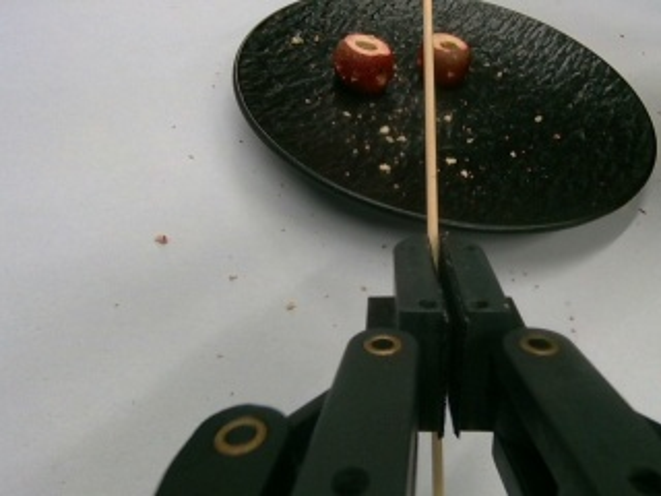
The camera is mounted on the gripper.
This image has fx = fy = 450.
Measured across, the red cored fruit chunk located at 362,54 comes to 29 mm.
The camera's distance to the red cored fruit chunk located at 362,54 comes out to 213 mm.
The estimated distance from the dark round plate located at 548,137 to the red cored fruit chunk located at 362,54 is 100 mm.
